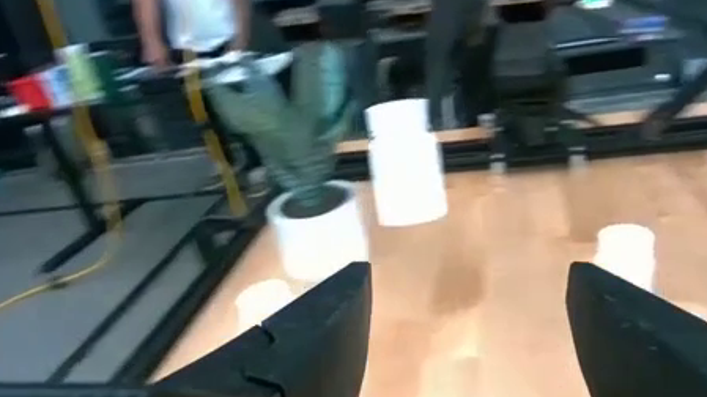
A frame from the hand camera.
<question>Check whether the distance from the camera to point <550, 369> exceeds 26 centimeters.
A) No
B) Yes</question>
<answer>B)</answer>
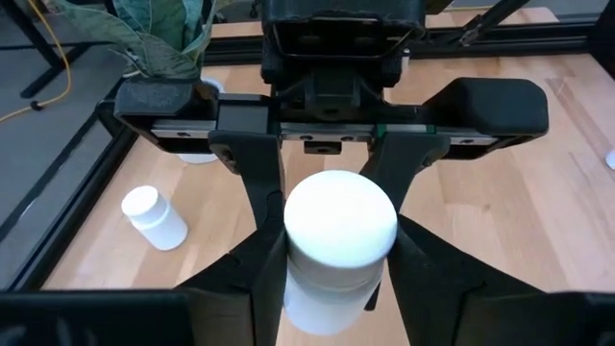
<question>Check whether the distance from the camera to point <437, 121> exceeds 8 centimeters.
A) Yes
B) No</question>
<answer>A)</answer>
